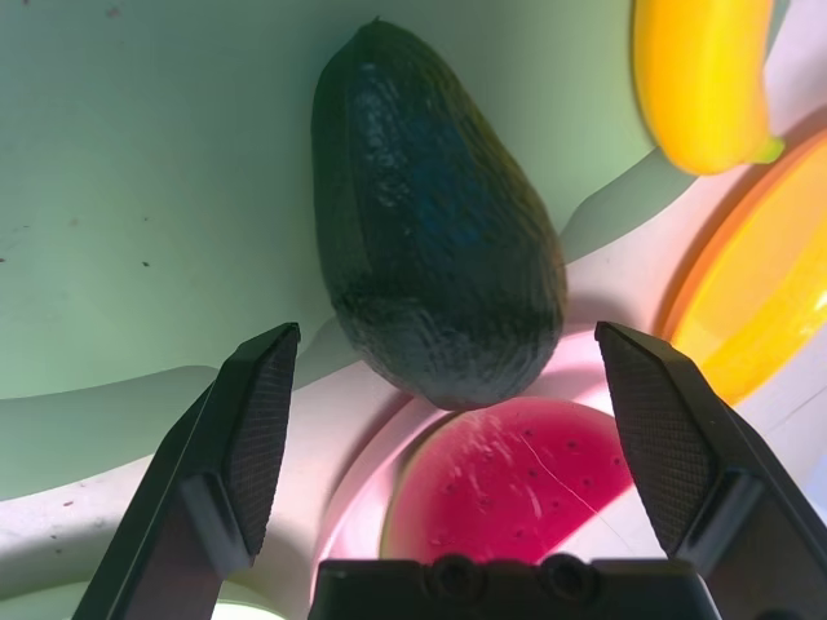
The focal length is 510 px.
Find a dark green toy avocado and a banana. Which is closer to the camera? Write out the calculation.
Dark green toy avocado: pixel (443, 271), depth ≈ 11.1 cm
Banana: pixel (699, 48), depth ≈ 14.6 cm
Comparison: 11.1 < 14.6
Closer: dark green toy avocado
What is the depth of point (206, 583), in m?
0.08
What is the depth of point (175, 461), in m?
0.08
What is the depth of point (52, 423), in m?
0.12
